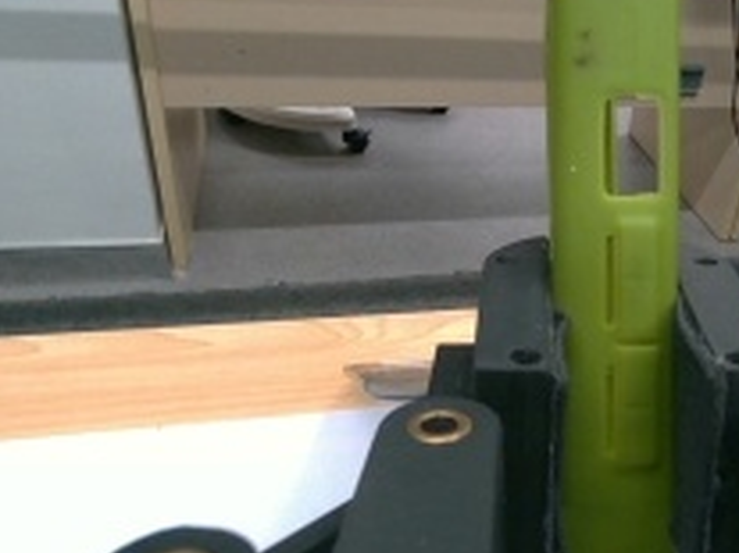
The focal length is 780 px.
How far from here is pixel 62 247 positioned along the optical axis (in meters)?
1.531

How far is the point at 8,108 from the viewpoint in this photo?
1358 millimetres

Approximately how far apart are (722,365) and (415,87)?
55.28 inches

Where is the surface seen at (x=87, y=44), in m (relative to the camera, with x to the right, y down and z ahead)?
(-0.427, -0.362, 1.301)

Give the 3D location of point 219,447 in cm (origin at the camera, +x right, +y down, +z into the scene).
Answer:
(-6.4, 7.6, 36.3)

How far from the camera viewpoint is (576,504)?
9.1 cm

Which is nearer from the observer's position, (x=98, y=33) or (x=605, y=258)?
(x=605, y=258)

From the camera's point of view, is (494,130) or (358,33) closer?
(358,33)

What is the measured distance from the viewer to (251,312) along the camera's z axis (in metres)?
1.470

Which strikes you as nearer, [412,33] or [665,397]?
[665,397]

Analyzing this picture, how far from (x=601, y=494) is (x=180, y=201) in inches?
59.89

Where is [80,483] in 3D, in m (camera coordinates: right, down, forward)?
(-0.116, 0.085, 0.349)

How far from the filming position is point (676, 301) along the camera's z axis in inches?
3.43

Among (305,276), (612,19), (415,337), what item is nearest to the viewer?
(612,19)

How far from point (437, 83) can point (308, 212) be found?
0.474 m

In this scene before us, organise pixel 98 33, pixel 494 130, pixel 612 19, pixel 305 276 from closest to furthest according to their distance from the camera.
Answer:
pixel 612 19 < pixel 98 33 < pixel 305 276 < pixel 494 130

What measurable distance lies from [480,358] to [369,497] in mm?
21

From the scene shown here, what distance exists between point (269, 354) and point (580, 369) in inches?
14.25

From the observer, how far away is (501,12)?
133.4 cm

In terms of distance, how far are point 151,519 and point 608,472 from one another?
0.278 meters

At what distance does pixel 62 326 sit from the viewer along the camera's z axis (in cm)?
142.7

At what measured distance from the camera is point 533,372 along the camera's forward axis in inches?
3.03

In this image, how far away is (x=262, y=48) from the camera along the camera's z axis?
135.5 centimetres
